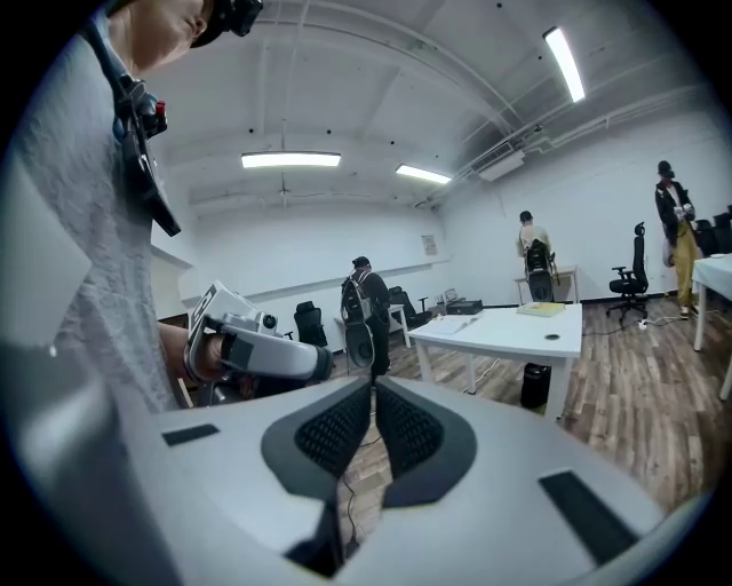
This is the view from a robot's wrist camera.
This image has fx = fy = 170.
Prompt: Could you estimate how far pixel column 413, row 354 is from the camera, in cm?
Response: 249.4 centimeters

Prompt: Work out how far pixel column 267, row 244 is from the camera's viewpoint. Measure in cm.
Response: 277.6 centimeters

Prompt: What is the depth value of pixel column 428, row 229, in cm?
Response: 440.7 centimeters

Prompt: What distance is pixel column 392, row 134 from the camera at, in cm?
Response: 210.3 centimeters

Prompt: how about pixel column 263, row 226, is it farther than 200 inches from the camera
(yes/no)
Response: No

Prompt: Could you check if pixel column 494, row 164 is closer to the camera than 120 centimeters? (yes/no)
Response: No

